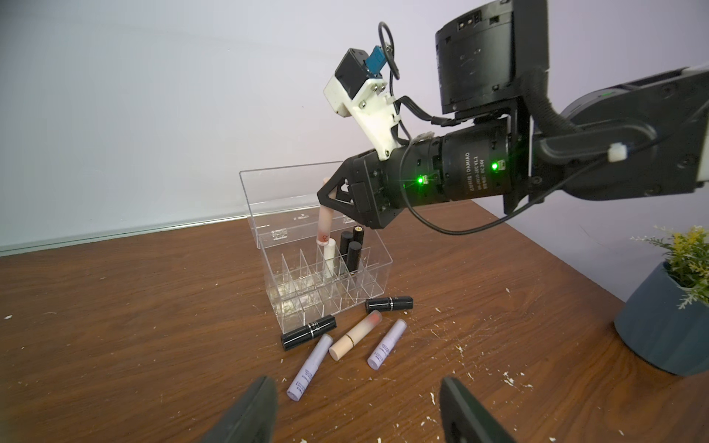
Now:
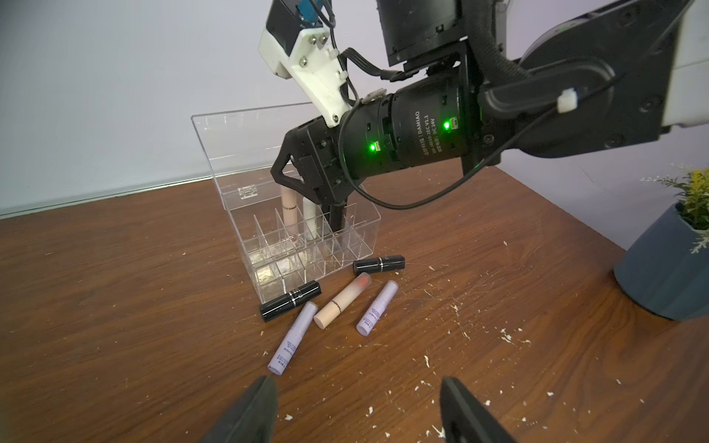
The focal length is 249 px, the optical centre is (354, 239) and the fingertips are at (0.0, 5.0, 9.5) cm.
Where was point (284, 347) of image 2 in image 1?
[302, 374]
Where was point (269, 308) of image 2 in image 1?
[289, 338]
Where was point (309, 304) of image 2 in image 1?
[325, 337]
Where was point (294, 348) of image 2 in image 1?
[311, 376]
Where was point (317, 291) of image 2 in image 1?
[333, 325]
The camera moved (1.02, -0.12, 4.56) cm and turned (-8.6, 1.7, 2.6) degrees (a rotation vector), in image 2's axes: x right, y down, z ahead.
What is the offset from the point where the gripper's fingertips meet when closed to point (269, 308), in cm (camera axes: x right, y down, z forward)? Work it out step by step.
In image 1: (289, 338)
Lens distortion: small
Without the rotation = (289, 338) rotated by (8.6, -1.7, -2.6) degrees = (288, 300)
Shift in x = 288 - 269 = 19 px
Pixels from centre = 288 - 354 = -66 px
Depth = (focal length × move right - pixels from centre × move ahead) / shift = (249 × 1.02 - (-66) × 4.56) / 19 = (253.98 - (-300.96)) / 19 = 554.94 / 19 = 29.2 cm
Right of the camera ≈ -10.1 cm
Down from the camera ≈ 7.5 cm
From the fingertips = (right, down, depth) - fingertips = (-10.1, 7.5, 29.2) - (0.0, 5.0, 9.5) = (-10.1, 2.5, 19.7) cm
Would the fingertips close on that exact spot? no
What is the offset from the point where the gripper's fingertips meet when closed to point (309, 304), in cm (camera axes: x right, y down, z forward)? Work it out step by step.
In image 1: (325, 337)
Lens distortion: small
Without the rotation = (325, 337) rotated by (8.6, -1.7, -2.6) degrees = (322, 298)
Shift in x = 322 - 309 = 13 px
Pixels from centre = 322 - 354 = -32 px
Depth = (focal length × move right - pixels from centre × move ahead) / shift = (249 × 1.02 - (-32) × 4.56) / 13 = (253.98 - (-145.92)) / 13 = 399.9 / 13 = 30.8 cm
Right of the camera ≈ -5.6 cm
Down from the camera ≈ 7.5 cm
From the fingertips = (right, down, depth) - fingertips = (-5.6, 7.5, 30.8) - (0.0, 5.0, 9.5) = (-5.6, 2.5, 21.3) cm
Would the fingertips close on that exact spot? no
